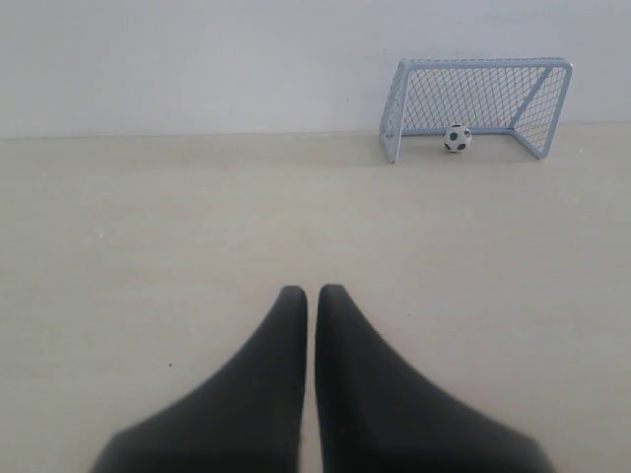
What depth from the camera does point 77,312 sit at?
401 millimetres

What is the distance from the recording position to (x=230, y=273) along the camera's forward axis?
440 millimetres

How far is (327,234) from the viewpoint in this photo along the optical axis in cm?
48.8

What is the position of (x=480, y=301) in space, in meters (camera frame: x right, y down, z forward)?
(0.139, 0.072, 0.405)

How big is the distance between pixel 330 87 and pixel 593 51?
371 mm

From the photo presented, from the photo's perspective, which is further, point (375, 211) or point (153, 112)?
point (153, 112)

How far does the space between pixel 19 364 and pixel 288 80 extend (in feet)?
1.518

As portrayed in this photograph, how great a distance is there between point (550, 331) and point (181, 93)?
1.722 feet

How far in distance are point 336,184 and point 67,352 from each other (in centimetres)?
32.7

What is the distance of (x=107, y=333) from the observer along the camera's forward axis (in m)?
0.381

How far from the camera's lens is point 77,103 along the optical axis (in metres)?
0.654

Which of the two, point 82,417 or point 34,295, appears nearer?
point 82,417

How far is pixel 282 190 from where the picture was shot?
0.564 m

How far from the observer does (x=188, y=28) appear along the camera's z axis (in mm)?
614

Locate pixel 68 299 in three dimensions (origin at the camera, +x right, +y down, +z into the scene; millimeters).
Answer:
(-207, 71, 414)

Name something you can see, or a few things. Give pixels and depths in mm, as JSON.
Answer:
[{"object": "ball", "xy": [455, 137], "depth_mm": 635}, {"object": "goal", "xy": [478, 64], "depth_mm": 611}]

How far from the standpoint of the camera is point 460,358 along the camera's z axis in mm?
354

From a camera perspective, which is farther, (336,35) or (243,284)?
(336,35)
